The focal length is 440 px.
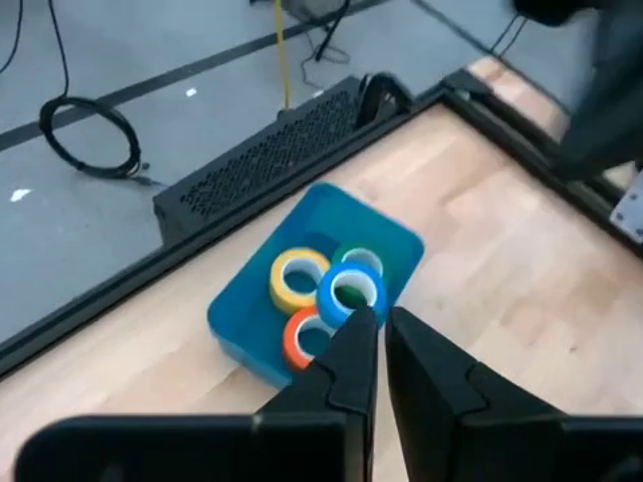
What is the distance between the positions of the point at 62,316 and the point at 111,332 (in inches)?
1.60

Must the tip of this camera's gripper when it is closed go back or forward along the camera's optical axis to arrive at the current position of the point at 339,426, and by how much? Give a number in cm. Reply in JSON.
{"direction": "back", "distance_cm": 7.4}

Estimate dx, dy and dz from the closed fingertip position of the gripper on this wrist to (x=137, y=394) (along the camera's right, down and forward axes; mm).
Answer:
(-166, 106, 251)

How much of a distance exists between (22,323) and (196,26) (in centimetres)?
149.4

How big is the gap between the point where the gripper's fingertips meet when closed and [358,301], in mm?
295

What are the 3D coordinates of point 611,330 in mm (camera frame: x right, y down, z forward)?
(332, 102, 478)

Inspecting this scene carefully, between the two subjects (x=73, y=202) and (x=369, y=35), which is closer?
(x=73, y=202)

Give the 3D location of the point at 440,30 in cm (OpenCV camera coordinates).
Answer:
(66.5, -118.1, 240.2)

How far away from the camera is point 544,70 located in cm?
231.9

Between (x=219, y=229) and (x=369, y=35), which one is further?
(x=369, y=35)

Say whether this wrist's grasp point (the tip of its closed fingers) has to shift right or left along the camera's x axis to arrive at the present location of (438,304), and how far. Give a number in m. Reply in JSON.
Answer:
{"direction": "right", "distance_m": 0.111}

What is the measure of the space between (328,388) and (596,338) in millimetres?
514

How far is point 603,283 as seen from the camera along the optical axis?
51.2cm

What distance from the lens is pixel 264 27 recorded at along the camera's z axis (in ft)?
6.931

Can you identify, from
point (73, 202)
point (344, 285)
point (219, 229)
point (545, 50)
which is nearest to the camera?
point (344, 285)

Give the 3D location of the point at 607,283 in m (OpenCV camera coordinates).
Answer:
(0.351, 0.052, 0.514)

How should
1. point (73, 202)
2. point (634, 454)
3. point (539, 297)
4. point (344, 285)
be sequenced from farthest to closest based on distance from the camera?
point (73, 202)
point (539, 297)
point (344, 285)
point (634, 454)

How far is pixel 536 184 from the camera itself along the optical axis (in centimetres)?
58.7

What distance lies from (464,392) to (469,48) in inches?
104.34

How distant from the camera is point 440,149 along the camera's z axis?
0.588 metres

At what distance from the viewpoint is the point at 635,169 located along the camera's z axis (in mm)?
635

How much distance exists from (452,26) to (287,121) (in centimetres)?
196.2

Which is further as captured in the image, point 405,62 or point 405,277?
point 405,62

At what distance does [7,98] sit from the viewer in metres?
1.572

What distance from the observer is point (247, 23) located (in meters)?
2.100

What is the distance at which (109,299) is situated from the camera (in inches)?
15.10

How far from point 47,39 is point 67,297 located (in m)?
1.177
